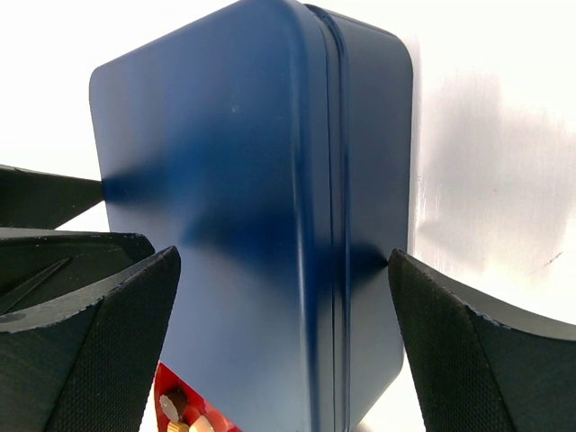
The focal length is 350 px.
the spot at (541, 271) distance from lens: 0.131 metres
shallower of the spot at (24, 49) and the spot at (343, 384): the spot at (343, 384)
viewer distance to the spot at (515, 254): 0.136 metres
